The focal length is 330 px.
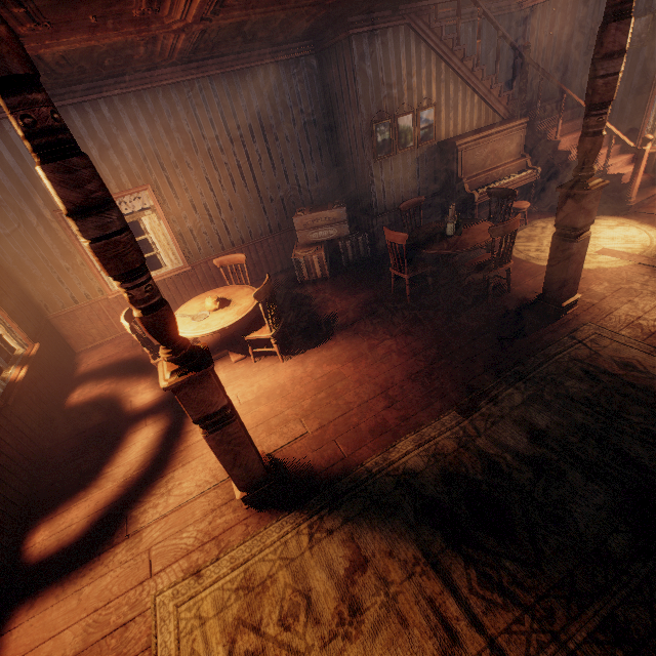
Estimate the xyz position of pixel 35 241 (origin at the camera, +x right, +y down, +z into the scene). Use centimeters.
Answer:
(-493, -146, 552)

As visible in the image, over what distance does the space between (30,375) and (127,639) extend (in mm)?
3990

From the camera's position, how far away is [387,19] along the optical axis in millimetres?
5316

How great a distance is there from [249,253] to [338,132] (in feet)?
10.2

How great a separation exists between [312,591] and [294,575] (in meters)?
0.19

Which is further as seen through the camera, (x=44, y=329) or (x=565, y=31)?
(x=565, y=31)

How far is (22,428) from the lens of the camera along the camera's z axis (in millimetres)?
4133

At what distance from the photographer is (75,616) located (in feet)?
8.86

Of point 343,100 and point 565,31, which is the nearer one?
point 343,100

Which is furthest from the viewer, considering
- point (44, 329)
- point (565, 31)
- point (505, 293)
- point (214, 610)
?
point (565, 31)

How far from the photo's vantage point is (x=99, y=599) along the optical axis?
2.77 meters

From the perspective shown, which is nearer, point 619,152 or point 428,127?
point 428,127

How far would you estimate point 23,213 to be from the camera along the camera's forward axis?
17.4ft

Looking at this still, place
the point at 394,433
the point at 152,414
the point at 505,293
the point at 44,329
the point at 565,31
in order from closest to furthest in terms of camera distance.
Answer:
the point at 394,433, the point at 152,414, the point at 505,293, the point at 44,329, the point at 565,31

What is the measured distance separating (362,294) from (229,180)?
3480 millimetres

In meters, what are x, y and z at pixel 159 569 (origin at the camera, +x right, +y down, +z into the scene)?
(-1.47, 2.11, 2.86)

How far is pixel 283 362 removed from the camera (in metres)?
4.86

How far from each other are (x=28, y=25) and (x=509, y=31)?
9.75 metres

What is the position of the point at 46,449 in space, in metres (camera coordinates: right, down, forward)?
(-3.77, 1.63, 4.39)

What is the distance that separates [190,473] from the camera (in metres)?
3.62

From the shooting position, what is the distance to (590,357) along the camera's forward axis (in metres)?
3.71

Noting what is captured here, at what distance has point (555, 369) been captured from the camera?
12.1ft

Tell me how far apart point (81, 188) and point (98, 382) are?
192 inches
